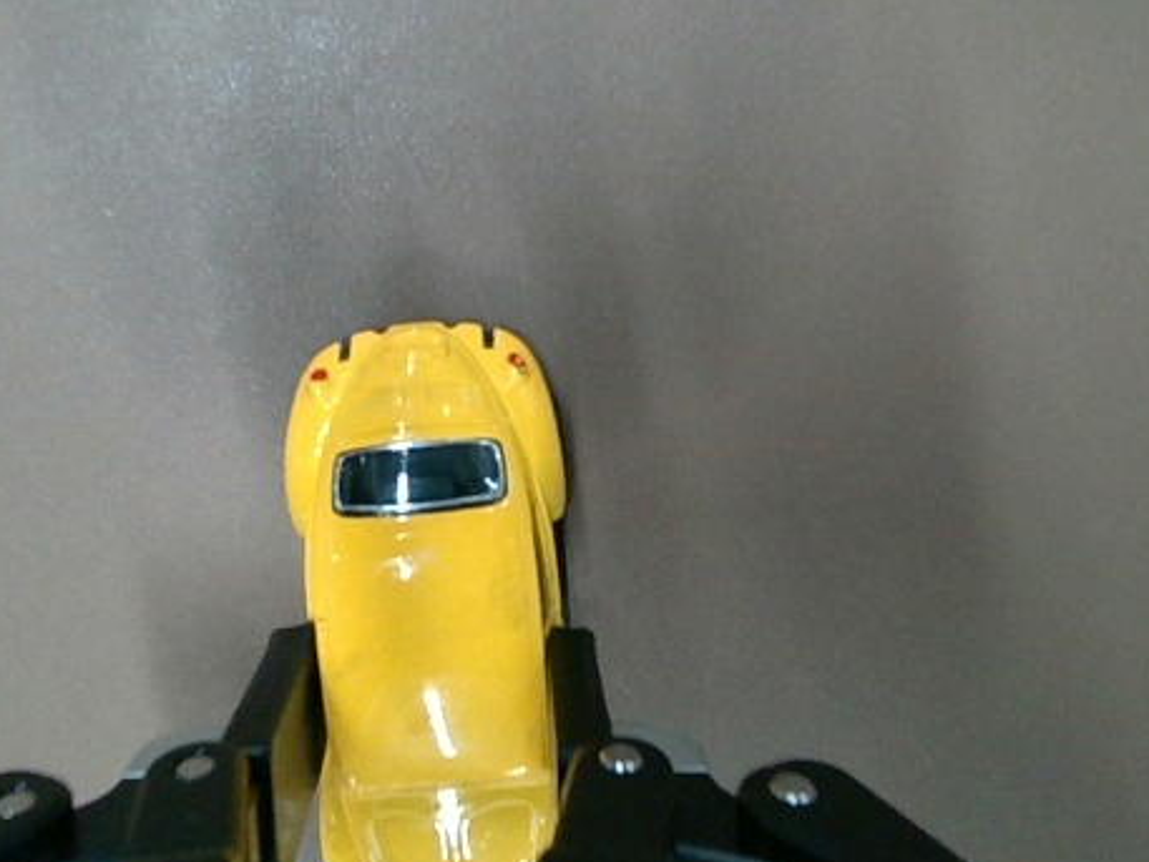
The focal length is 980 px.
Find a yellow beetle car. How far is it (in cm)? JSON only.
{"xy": [423, 431], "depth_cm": 14.9}
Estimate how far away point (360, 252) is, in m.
0.175
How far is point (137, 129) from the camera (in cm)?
17.2
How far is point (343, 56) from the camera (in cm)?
17.1
